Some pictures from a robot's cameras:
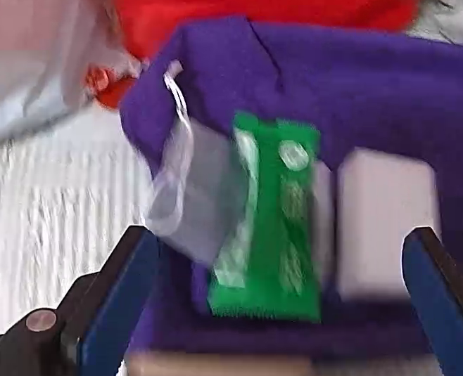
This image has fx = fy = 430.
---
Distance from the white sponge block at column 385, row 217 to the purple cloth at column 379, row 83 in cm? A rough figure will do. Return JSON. {"estimate_cm": 12}
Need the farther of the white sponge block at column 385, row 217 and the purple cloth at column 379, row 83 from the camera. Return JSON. {"estimate": "purple cloth"}
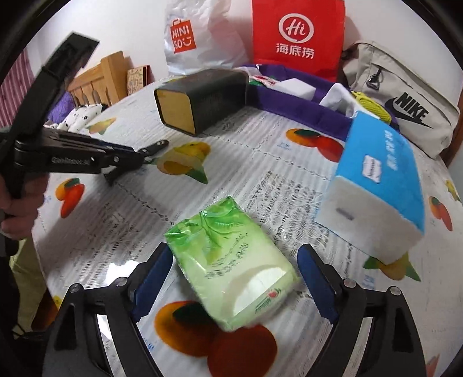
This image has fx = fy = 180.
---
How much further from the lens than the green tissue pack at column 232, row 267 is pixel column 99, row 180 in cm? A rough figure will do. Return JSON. {"estimate_cm": 9}
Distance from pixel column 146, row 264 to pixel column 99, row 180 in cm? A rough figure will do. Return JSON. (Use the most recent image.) {"estimate_cm": 16}
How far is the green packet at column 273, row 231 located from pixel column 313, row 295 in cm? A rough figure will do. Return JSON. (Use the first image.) {"estimate_cm": 4}
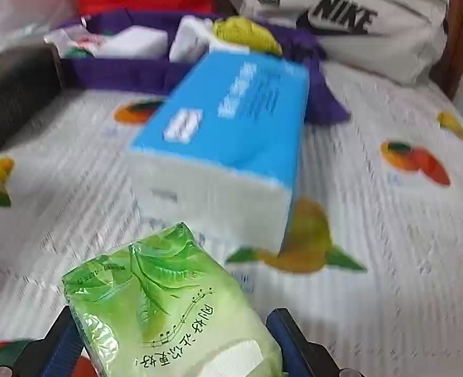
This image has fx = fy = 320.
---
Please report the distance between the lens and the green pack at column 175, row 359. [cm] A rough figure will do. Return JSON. {"estimate_cm": 8}
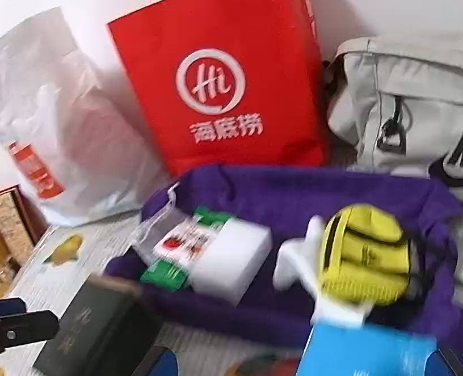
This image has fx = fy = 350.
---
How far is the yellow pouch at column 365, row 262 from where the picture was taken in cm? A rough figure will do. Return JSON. {"estimate_cm": 25}
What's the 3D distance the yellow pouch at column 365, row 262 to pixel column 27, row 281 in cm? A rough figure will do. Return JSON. {"estimate_cm": 50}
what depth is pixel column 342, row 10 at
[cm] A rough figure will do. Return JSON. {"estimate_cm": 42}
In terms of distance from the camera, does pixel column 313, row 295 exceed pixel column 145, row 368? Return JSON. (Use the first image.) {"estimate": true}
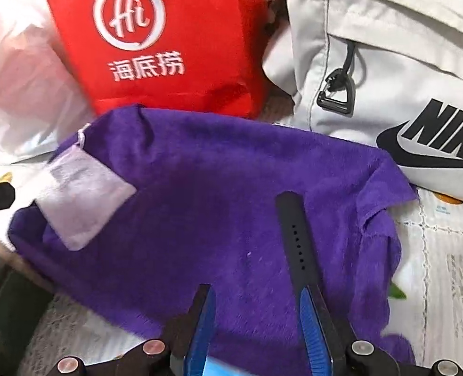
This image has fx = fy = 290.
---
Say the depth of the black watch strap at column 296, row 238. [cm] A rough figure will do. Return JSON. {"estimate_cm": 22}
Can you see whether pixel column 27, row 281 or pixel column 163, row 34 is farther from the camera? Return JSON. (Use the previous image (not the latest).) {"estimate": "pixel column 27, row 281"}
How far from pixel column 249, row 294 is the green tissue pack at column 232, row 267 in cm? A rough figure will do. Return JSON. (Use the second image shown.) {"estimate_cm": 2}
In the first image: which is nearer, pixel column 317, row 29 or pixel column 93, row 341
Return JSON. {"estimate": "pixel column 93, row 341"}
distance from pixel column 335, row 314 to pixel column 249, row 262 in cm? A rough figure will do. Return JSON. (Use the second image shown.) {"estimate_cm": 5}
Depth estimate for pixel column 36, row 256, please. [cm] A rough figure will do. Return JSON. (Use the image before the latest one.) {"estimate_cm": 53}
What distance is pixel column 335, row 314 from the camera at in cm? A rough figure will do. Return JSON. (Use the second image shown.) {"estimate_cm": 5}
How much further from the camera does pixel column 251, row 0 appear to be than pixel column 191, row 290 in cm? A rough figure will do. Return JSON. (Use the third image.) {"estimate_cm": 31}
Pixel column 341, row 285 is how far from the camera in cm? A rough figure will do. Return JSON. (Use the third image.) {"estimate_cm": 17}
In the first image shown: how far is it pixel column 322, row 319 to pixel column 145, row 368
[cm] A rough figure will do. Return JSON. {"estimate_cm": 10}
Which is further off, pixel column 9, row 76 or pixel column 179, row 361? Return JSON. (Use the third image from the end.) {"estimate": "pixel column 9, row 76"}
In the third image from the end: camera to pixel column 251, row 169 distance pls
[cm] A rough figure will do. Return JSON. {"estimate_cm": 15}
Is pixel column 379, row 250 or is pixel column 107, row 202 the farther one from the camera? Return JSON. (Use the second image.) {"estimate": "pixel column 107, row 202"}
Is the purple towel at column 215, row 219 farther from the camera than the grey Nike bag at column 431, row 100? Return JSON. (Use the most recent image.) {"estimate": true}
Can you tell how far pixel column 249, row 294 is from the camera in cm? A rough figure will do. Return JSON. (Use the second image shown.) {"estimate_cm": 8}
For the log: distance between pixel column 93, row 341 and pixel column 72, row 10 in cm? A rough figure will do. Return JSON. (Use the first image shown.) {"estimate_cm": 24}
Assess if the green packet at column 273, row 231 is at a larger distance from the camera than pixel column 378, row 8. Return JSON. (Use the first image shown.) {"estimate": false}
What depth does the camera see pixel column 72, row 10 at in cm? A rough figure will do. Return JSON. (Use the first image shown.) {"estimate_cm": 25}
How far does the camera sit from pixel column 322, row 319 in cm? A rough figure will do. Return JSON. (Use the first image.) {"estimate_cm": 22}
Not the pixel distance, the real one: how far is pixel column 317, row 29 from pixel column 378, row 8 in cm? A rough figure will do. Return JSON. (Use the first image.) {"estimate_cm": 5}
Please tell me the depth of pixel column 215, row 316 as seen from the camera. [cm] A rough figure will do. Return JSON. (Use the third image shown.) {"estimate_cm": 9}
